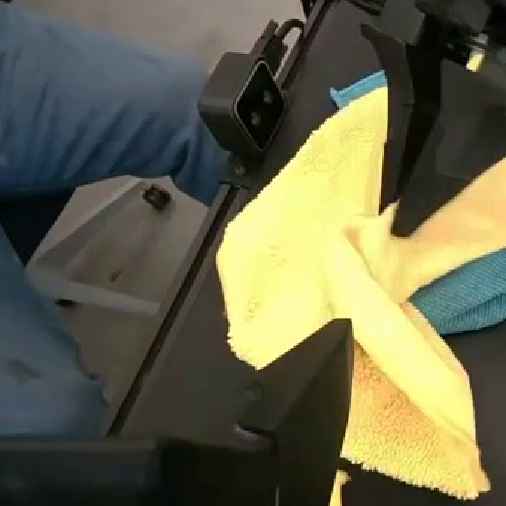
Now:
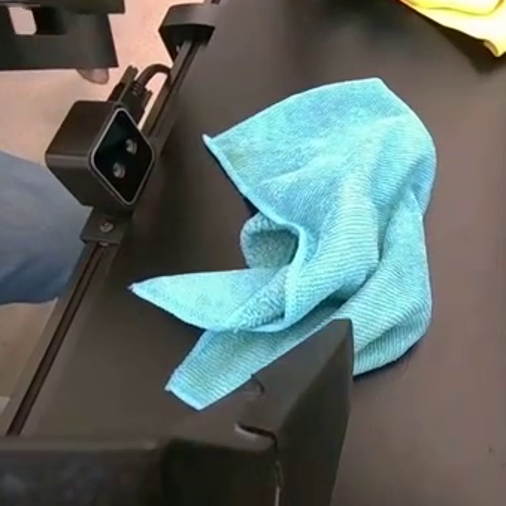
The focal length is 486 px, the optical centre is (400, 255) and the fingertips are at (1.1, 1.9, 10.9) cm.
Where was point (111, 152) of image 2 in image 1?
[251, 102]
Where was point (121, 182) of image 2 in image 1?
[256, 130]
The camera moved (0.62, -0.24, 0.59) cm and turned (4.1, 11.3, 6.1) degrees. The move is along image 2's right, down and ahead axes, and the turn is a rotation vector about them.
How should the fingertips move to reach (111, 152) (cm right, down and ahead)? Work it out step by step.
In image 1: (251, 102)
Lens distortion: small, but the point shifts too little to triangulate reliably
Depth by eye: about 25.9 cm
Right of the camera: about -15.6 cm
Down from the camera: about -5.5 cm
From the fingertips = (right, down, depth) - fingertips = (-15.6, -5.5, 25.9) - (1.1, 1.9, 10.9) = (-16.7, -7.4, 15.0) cm
Between the fingers? no
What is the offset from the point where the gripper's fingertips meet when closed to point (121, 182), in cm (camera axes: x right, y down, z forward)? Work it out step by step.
In image 1: (256, 130)
Lens distortion: small, but the point shifts too little to triangulate reliably
Depth by eye: about 27.1 cm
Right of the camera = (x - centre x) * depth / focal length = (121 - 400) * 27.1 / 486 = -15.6 cm
Down from the camera = (y - centre y) * depth / focal length = (182 - 255) * 27.1 / 486 = -4.1 cm
From the fingertips = (right, down, depth) - fingertips = (-15.6, -4.1, 27.1) - (1.1, 1.9, 10.9) = (-16.7, -6.0, 16.2) cm
Between the fingers? no
